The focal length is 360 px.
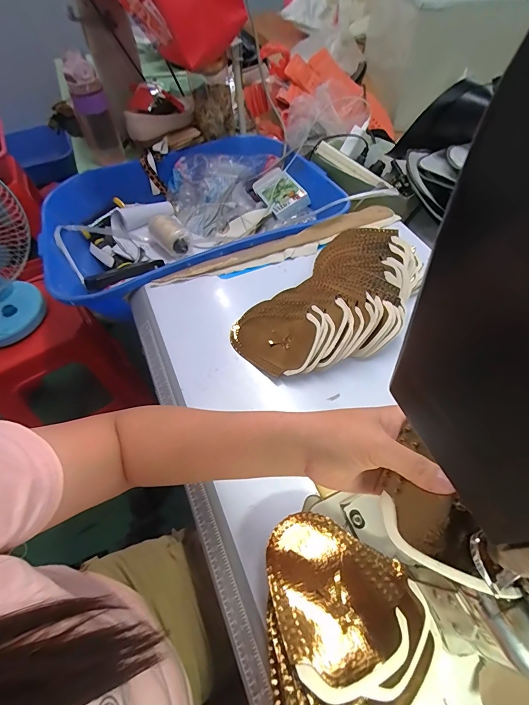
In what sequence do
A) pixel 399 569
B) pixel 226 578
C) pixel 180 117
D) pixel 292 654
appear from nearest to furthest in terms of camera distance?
pixel 292 654 < pixel 399 569 < pixel 226 578 < pixel 180 117

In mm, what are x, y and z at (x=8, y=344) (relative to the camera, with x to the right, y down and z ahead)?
(-645, -21, 900)

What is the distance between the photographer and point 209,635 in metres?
0.501

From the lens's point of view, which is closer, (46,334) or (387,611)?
(387,611)

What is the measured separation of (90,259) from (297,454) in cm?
77.6

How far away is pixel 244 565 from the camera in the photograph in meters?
0.375

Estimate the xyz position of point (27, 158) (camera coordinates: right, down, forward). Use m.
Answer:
(-1.397, -1.142, 2.099)

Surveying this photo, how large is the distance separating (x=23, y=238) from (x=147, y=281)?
1.302 feet

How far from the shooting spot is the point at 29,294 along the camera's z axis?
938 millimetres

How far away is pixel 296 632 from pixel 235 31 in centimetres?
96.1

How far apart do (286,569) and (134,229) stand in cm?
80.6

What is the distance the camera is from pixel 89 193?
877 millimetres

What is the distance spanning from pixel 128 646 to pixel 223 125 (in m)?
1.060

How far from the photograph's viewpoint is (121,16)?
31.32 inches

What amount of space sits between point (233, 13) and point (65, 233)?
555 mm

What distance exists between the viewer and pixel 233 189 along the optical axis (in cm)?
92.7

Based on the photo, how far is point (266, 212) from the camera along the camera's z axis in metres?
0.856

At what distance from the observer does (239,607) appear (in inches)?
14.18

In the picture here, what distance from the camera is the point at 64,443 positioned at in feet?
1.007

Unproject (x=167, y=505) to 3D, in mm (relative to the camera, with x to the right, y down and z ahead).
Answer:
(-301, 477, 1111)

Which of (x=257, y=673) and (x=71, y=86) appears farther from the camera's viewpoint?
(x=71, y=86)

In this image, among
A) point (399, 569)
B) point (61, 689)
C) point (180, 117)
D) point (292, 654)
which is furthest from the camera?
point (180, 117)

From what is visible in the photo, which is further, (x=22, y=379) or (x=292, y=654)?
(x=22, y=379)
